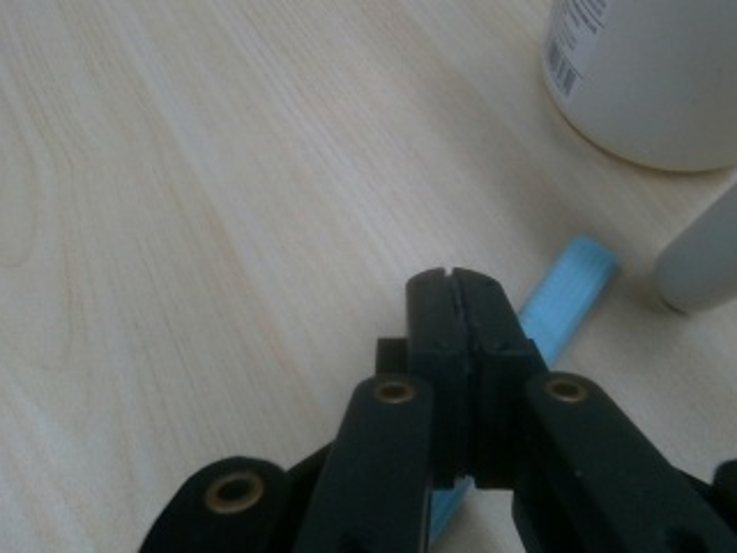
> which is deeper the white mug at (710, 70) or the spot at (551, 425)
My answer is the white mug at (710, 70).
> which is deeper the spot at (682, 293) or the spot at (344, 206)
My answer is the spot at (344, 206).
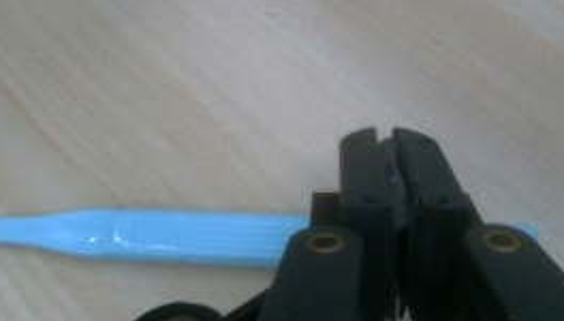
> which is deeper the spot at (562, 144) or the spot at (543, 264)
My answer is the spot at (562, 144).
> which is deeper the toothbrush at (105, 234) or the spot at (18, 9)
My answer is the spot at (18, 9).
